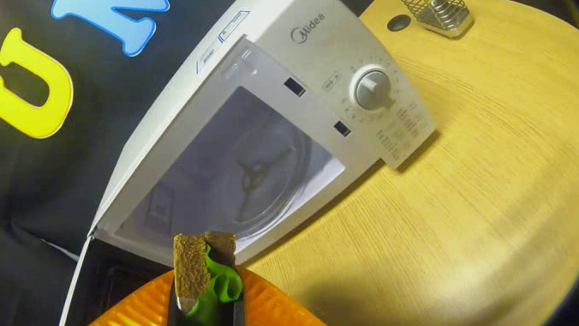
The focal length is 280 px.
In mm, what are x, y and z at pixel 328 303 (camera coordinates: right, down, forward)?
(58, 185, 292)

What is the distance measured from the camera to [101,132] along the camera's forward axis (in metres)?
0.62

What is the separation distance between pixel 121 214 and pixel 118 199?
0.03 meters

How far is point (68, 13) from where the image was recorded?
418 millimetres

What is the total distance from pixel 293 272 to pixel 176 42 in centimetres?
58.9

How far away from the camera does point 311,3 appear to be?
17.0cm

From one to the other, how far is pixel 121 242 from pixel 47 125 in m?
0.58

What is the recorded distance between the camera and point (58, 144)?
0.59m

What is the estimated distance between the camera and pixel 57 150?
596mm

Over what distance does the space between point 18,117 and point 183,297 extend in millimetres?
840

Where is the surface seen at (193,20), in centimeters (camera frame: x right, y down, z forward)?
(-19.6, -37.8, 53.7)

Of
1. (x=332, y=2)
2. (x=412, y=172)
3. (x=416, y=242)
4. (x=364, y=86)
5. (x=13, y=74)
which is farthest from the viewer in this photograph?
(x=13, y=74)

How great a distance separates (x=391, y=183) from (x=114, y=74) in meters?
0.65

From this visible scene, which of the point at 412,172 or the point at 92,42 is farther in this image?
the point at 92,42

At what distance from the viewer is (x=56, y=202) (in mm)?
672

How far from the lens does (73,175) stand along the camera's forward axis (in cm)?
65.0

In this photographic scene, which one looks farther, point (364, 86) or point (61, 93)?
point (61, 93)

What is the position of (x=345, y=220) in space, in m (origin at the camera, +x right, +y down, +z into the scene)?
(0.073, 0.081, 0.343)

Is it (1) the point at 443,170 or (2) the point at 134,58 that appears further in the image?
(2) the point at 134,58

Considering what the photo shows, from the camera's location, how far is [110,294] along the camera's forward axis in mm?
219

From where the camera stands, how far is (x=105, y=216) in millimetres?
248

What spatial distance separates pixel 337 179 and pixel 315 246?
10.3 cm

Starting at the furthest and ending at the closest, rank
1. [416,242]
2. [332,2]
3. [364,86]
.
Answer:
[416,242] > [364,86] > [332,2]
